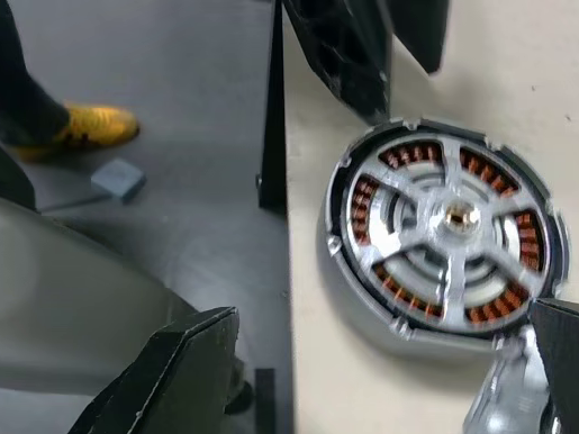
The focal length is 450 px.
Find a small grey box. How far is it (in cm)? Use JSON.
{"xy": [119, 179], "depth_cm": 86.9}
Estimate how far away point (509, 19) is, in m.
0.248
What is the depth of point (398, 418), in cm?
15.4
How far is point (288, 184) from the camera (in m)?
0.184
